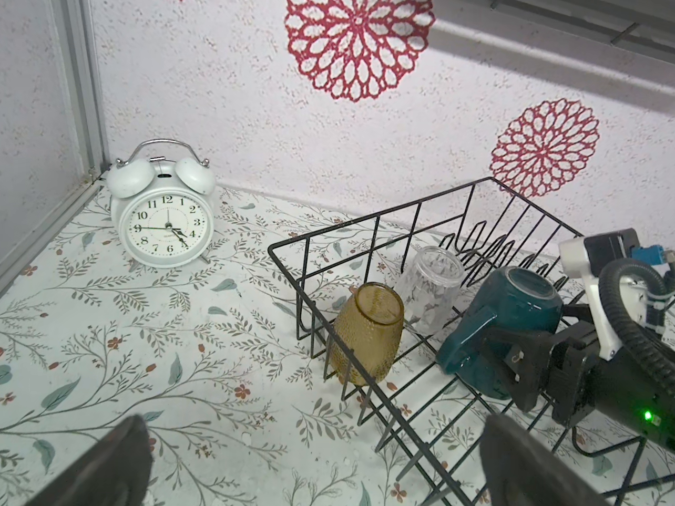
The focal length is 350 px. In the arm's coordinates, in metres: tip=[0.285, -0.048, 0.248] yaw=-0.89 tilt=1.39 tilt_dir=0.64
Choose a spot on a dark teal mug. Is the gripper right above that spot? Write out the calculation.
Dark teal mug: pixel (500, 319)
Spot straight below the gripper: below the picture
Gap right in the picture ~ 0.194 m
Gap up in the picture ~ 0.167 m
Picture right, in the arm's axes = (cos(yaw), sin(yaw)) = (cos(-0.89), sin(-0.89)) = (0.629, -0.777)
Picture up, in the arm's axes = (-sin(yaw), cos(yaw)) = (0.777, 0.629)
Move = gap right * picture right + gap up * picture up = 0.194 * (0.629, -0.777) + 0.167 * (0.777, 0.629) = (0.252, -0.046) m
New position = tip + move = (0.285, -0.048) + (0.252, -0.046) = (0.537, -0.094) m
Distance to move = sqrt(0.252**2 + (-0.046)**2) = 0.256 m
Lined up (within 0.02 m)? 0.256 >= 0.02, so no
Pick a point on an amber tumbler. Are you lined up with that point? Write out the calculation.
Amber tumbler: pixel (367, 332)
Spot straight below the gripper: below the picture
Gap right in the picture ~ 0.074 m
Gap up in the picture ~ 0.156 m
Picture right, in the arm's axes = (cos(yaw), sin(yaw)) = (cos(-0.89), sin(-0.89)) = (0.629, -0.777)
Picture up, in the arm's axes = (-sin(yaw), cos(yaw)) = (0.777, 0.629)
Move = gap right * picture right + gap up * picture up = 0.074 * (0.629, -0.777) + 0.156 * (0.777, 0.629) = (0.168, 0.041) m
New position = tip + move = (0.285, -0.048) + (0.168, 0.041) = (0.453, -0.007) m
Distance to move = sqrt(0.168**2 + 0.041**2) = 0.173 m
Lined up (within 0.02 m)? 0.173 >= 0.02, so no
